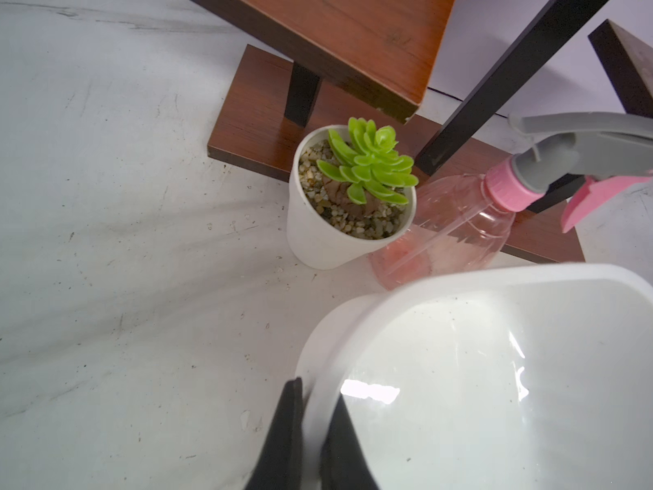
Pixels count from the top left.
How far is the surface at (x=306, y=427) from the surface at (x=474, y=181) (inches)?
7.2 inches
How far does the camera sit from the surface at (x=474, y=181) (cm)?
19.3 centimeters
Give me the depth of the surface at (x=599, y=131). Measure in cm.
13.9 centimeters
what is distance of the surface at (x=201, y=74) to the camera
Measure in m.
0.289 meters
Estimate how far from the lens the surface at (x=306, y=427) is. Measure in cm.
7.1 centimeters
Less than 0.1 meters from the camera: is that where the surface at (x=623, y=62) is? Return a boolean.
false
